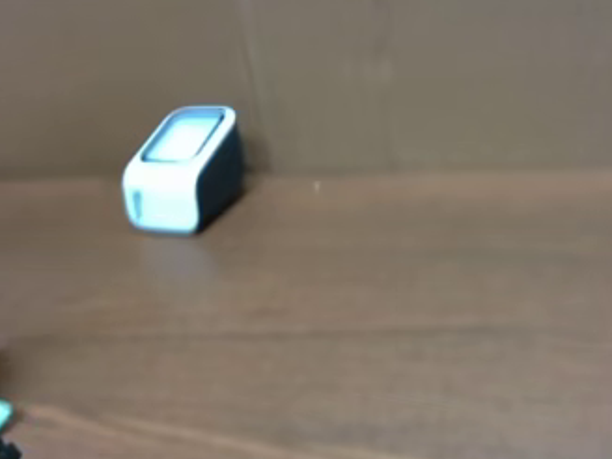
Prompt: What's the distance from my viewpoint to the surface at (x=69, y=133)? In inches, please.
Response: About 31.4 in

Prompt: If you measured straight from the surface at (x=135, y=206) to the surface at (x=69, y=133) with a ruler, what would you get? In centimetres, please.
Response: About 25.5 cm

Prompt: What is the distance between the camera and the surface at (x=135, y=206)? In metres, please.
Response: About 0.606 m

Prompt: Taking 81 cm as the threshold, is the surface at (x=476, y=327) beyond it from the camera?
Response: No

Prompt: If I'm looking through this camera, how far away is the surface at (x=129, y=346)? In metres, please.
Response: About 0.449 m

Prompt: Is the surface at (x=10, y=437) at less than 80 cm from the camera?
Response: Yes

